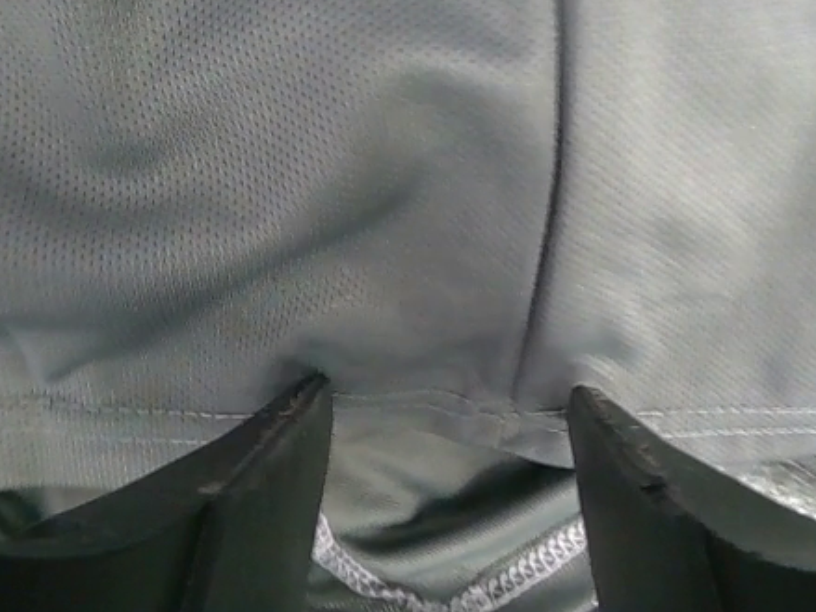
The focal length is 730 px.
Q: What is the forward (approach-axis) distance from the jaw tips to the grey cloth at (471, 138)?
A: Approximately 2.9 cm.
